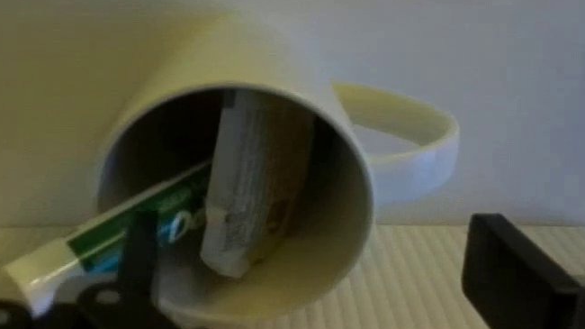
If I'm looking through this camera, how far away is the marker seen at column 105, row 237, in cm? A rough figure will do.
17 cm.
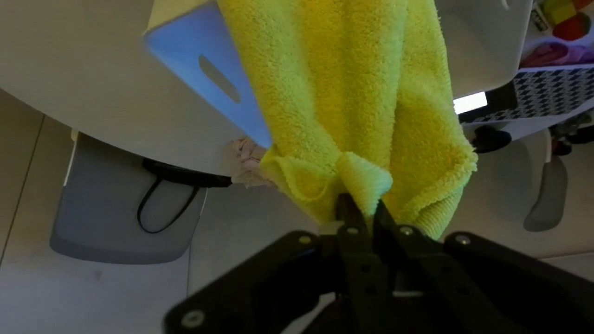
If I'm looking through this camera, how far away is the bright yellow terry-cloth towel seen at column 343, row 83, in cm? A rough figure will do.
19 cm.
